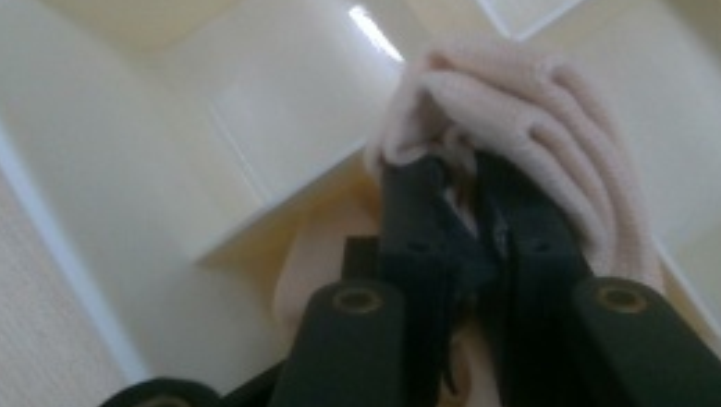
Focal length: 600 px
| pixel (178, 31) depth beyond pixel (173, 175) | 2.1 centimeters. |
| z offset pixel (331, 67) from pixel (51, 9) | 3.6 centimeters. |
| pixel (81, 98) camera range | 10.5 centimeters. |
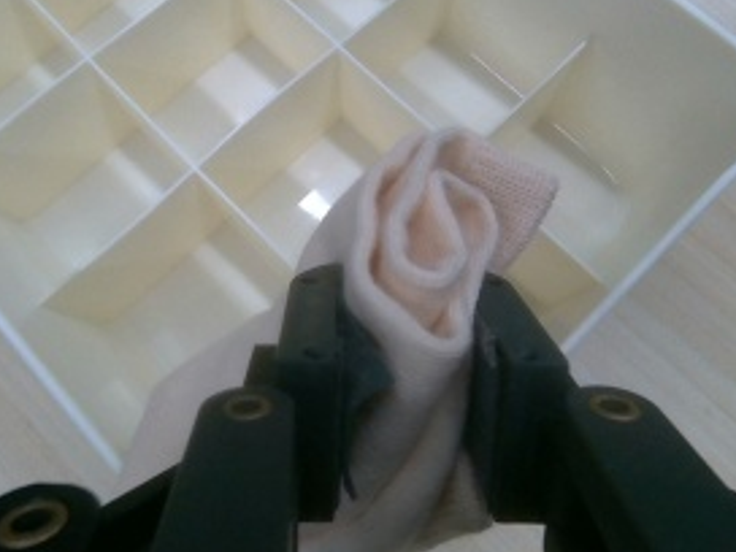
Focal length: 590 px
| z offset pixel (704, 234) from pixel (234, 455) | 18.0 centimeters. |
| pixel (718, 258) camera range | 23.6 centimeters. |
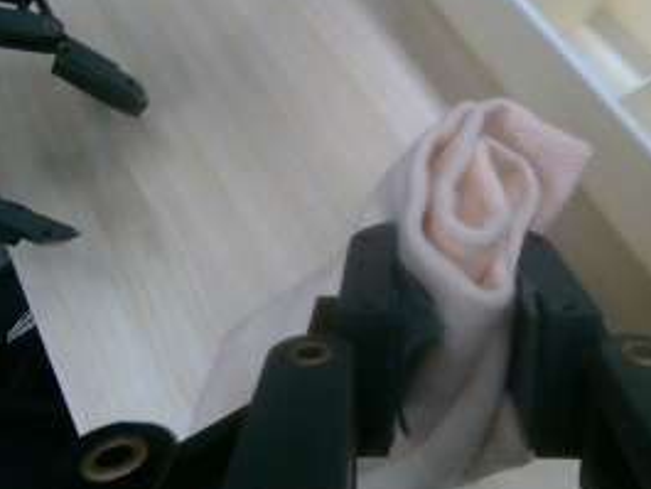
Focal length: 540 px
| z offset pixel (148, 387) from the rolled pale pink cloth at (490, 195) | 15.8 centimeters. |
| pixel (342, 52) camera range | 26.1 centimeters. |
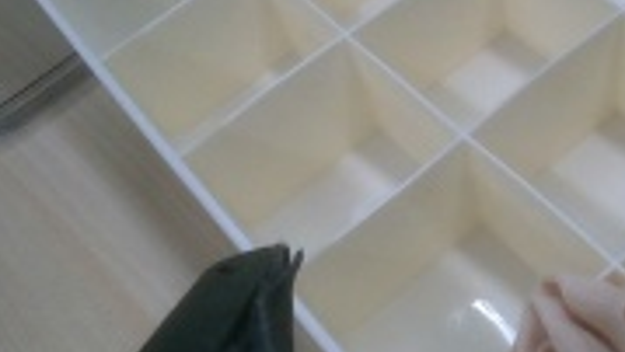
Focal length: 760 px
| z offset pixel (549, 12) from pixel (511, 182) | 5.4 centimeters. |
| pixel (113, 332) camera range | 27.2 centimeters. |
